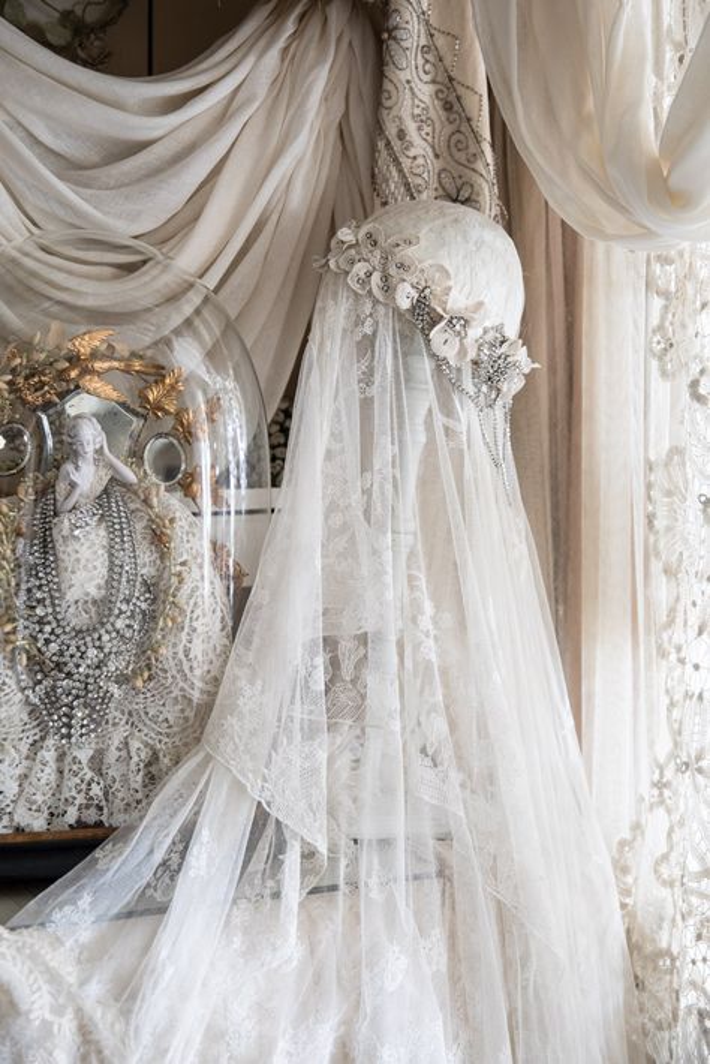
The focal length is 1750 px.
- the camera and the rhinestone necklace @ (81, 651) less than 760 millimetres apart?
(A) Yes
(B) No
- B
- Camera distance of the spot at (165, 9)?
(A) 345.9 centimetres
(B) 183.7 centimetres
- B
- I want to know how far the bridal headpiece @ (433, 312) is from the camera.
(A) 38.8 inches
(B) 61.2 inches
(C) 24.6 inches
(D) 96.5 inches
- B
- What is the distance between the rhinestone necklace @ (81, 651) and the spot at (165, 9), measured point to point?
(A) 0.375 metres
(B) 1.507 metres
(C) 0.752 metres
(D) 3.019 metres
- C
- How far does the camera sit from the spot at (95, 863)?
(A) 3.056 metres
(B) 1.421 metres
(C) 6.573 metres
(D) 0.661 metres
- B
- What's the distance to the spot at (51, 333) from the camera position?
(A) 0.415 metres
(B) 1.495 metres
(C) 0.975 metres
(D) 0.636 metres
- B
